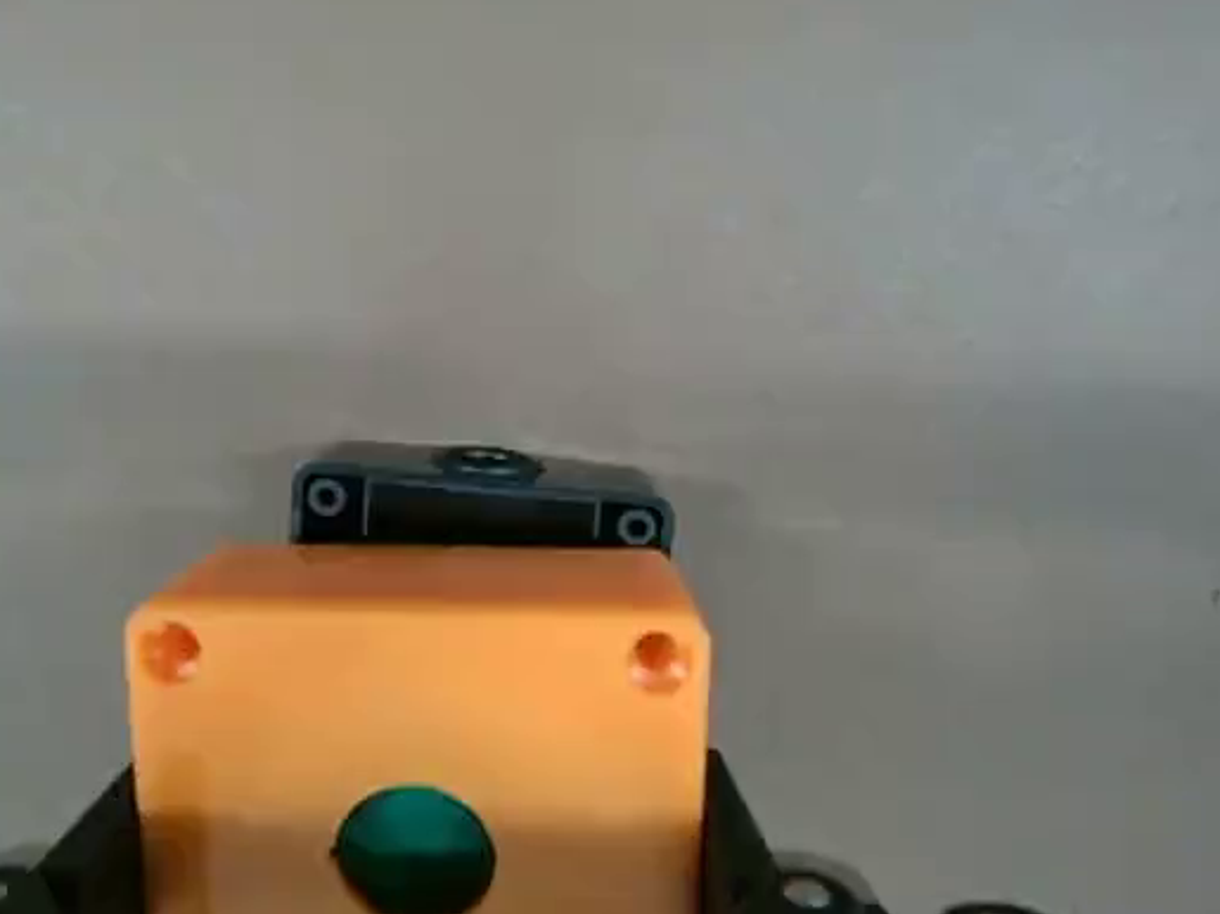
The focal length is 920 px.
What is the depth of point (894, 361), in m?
0.189
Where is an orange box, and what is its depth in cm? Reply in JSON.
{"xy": [415, 721], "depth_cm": 11.9}
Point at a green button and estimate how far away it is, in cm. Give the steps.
Location: (411, 853)
Edges: (362, 800), (470, 907)
Apparent size = √((470 − 362)² + (907 − 800)²) = 152 px
True size ≈ 2.0 cm
Distance from the camera = focal length × true size / apparent size = 920 × 2.0 / 152 = 12.1 cm
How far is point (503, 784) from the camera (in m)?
0.119
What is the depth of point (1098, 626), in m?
0.198
